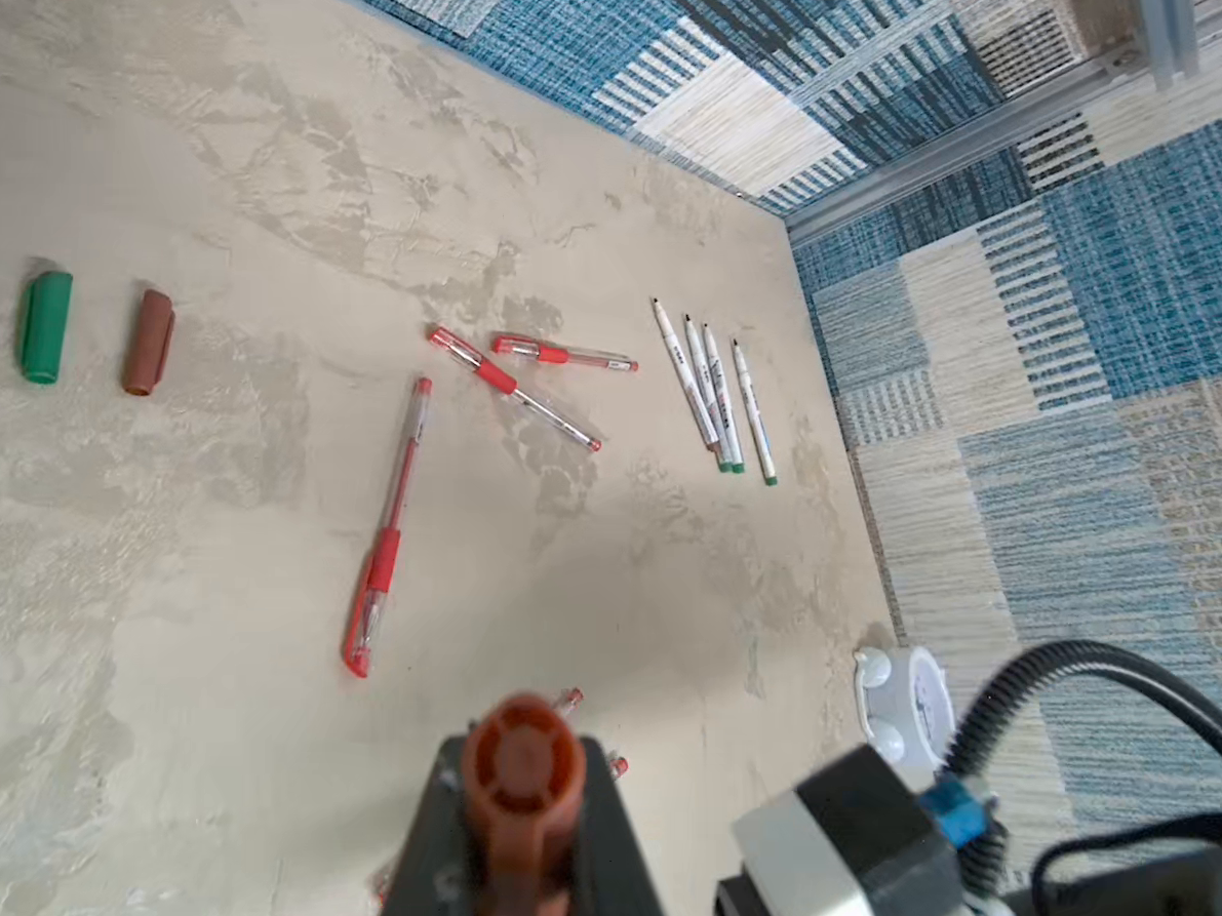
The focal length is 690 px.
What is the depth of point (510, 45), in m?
0.551
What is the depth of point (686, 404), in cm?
59.1
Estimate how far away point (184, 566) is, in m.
0.285
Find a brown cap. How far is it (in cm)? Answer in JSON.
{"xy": [156, 309], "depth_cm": 29.9}
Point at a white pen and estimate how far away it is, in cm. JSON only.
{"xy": [758, 428], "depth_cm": 66.2}
